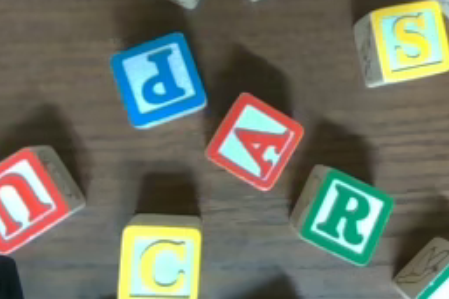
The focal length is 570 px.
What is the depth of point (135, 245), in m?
0.213
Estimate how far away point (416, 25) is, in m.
0.231
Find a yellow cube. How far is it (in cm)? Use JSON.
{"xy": [159, 245], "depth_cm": 21.4}
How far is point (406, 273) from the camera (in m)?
0.247
